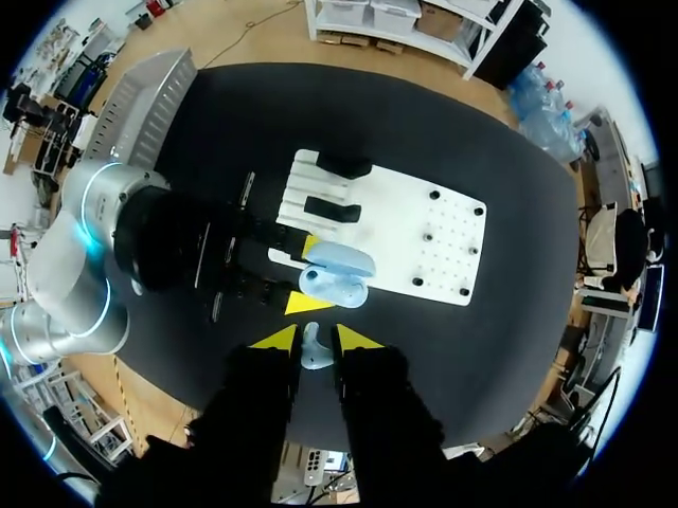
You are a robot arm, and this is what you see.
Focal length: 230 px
<question>Tell me the distance from the viewpoint to pixel (287, 113).
1: 295 millimetres
2: 588 millimetres</question>
<answer>1</answer>
<question>What's farther from the viewpoint: the case at pixel (337, 273) or pixel (390, 343)?
1: the case at pixel (337, 273)
2: pixel (390, 343)</question>
<answer>2</answer>
<question>Need depth of pixel (246, 138) from the camera.
1: 296 millimetres
2: 151 millimetres
3: 1133 millimetres
4: 579 millimetres</question>
<answer>1</answer>
